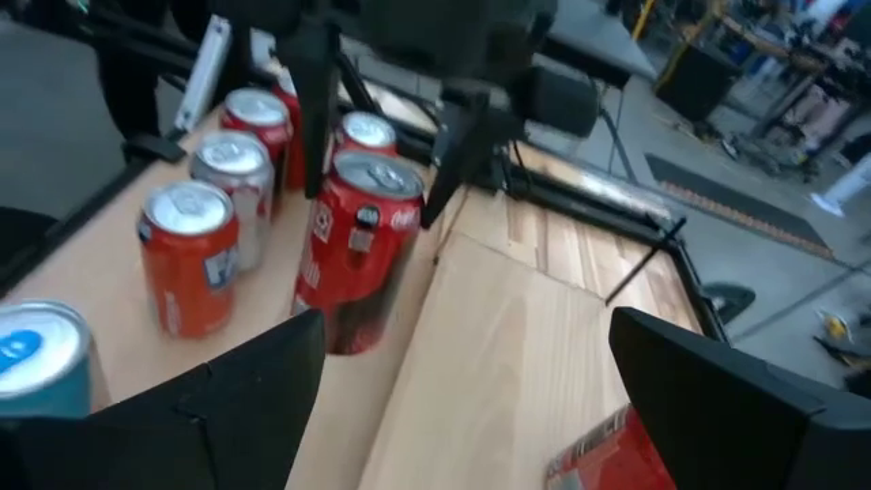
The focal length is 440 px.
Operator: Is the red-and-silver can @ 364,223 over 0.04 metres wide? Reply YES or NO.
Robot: YES.
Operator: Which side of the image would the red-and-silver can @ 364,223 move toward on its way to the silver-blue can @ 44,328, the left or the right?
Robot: left
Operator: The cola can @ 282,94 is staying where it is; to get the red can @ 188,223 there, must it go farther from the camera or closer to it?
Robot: farther
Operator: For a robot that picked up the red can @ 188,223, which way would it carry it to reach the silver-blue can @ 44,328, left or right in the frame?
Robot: left
